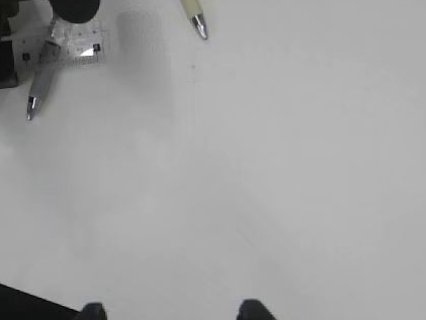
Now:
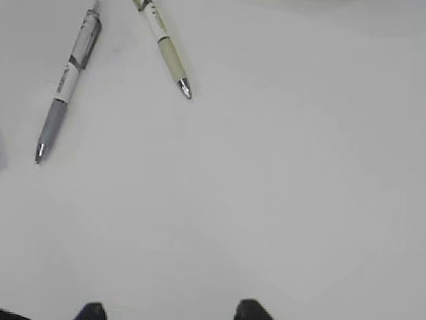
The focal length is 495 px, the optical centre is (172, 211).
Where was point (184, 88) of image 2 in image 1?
[199, 27]
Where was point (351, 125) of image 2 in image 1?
[396, 72]
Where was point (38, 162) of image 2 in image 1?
[32, 118]
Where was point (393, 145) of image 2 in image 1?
out of view
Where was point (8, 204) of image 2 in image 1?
[1, 165]
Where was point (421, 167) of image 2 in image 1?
out of view
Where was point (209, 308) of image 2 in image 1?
[225, 281]
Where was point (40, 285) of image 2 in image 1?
[41, 254]
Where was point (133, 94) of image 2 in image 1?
[138, 34]
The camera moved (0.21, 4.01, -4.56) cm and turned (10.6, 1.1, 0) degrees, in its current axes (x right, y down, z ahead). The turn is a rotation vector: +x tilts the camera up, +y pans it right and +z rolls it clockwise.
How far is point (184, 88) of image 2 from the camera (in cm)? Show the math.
In image 1: (199, 27)
Lens distortion: small
Corrected for the turn = (199, 27) rotated by (-10.6, -1.1, 0) degrees = (188, 126)
Shift in y = 126 − 88 = 38 px
Pixels from centre = 126 − 211 = -85 px
Depth = (focal length × move down − pixels from centre × move ahead) / shift = (495 × 4.01 − (-85) × (-4.56)) / 38 = (1984.95 − 387.6) / 38 = 1597.35 / 38 = 42.0 cm
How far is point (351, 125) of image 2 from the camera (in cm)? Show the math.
In image 1: (396, 72)
Lens distortion: small
Corrected for the turn = (396, 72) rotated by (-10.6, -1.1, 0) degrees = (377, 168)
Shift in y = 168 − 125 = 43 px
Pixels from centre = 168 − 211 = -43 px
Depth = (focal length × move down − pixels from centre × move ahead) / shift = (495 × 4.01 − (-43) × (-4.56)) / 43 = (1984.95 − 196.08) / 43 = 1788.87 / 43 = 41.6 cm
